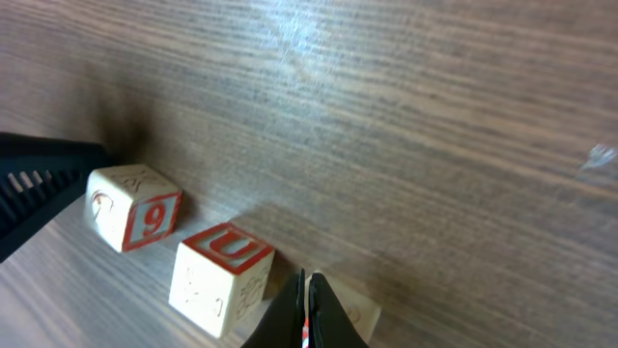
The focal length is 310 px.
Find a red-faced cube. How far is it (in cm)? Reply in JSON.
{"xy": [131, 196], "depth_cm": 13.7}
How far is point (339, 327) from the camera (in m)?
0.062
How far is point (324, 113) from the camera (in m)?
0.122
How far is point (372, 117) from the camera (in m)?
0.114
